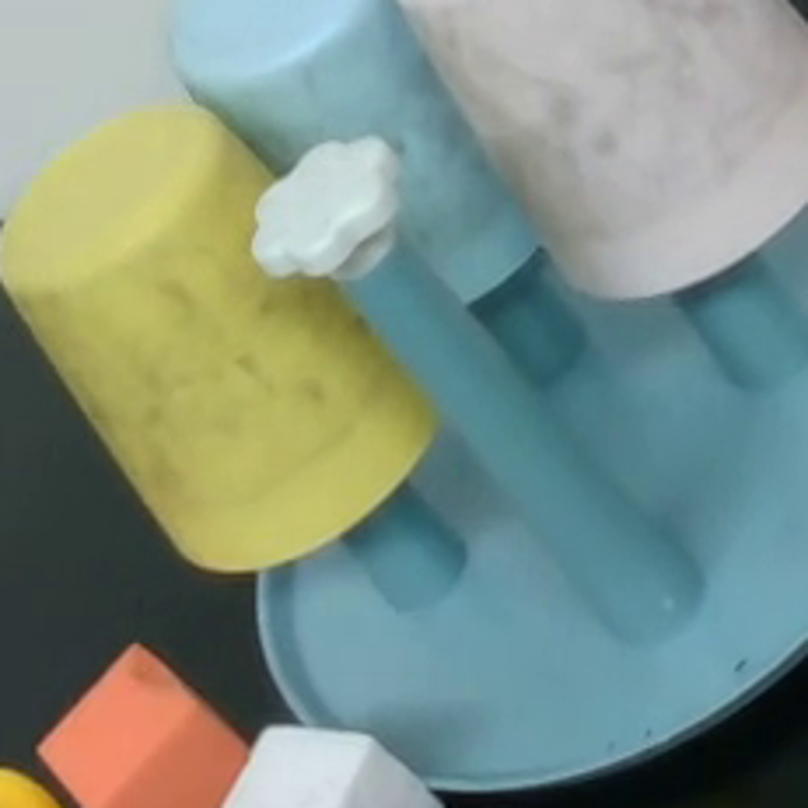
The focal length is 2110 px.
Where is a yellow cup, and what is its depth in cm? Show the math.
Position in the image: (239, 393)
Opposite edges: (74, 148), (343, 532)
Span in pixels = √((343 − 74)² + (532 − 148)²) = 469 px
Physical span ≈ 9.7 cm
Depth = focal length × physical span / span in pixels = 2110 × 9.7 / 469 = 43.6 cm
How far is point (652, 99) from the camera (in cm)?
35.1
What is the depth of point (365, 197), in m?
0.33
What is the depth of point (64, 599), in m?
0.55
